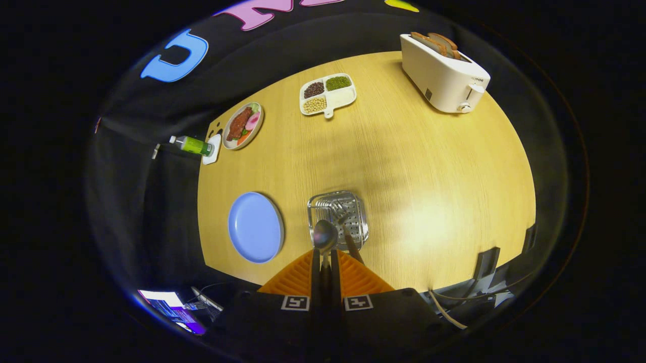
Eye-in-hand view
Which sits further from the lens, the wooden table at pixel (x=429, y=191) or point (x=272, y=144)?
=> point (x=272, y=144)
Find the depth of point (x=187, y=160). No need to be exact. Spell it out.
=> seven hundred sixty-four millimetres
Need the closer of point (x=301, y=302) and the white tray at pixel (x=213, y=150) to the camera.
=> point (x=301, y=302)
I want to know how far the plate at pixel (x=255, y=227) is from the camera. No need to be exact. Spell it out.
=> four hundred two millimetres
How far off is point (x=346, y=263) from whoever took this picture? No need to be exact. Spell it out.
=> one hundred fourteen millimetres
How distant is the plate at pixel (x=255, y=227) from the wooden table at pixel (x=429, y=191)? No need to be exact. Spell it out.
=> four hundred sixteen millimetres
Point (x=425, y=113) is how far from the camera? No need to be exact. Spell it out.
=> two hundred seventy-two millimetres
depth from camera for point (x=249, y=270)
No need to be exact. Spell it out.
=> three hundred ninety-nine millimetres
